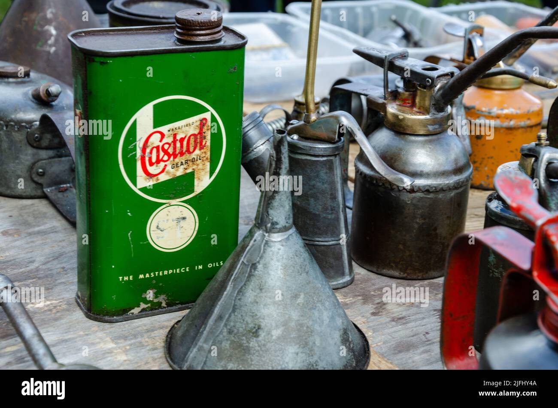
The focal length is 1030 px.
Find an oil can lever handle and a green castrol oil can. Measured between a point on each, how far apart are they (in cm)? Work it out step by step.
Oil can lever handle: at (349, 126), depth ≈ 72.2 cm
Green castrol oil can: at (156, 163), depth ≈ 69.1 cm
Gap across the image ≈ 13.4 cm
Depth gap = 72.2 − 69.1 = 3.1 cm
Total distance = √(gap across the image² + depth gap²) = √(13.4² + 3.1²) = 13.8 cm
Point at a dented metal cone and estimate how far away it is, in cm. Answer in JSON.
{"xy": [269, 302], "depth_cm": 65.5}
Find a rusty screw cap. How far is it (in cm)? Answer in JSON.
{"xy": [198, 25], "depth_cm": 68.0}
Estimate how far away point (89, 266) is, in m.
0.709
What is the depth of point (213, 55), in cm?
68.7
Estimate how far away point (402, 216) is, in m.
0.759
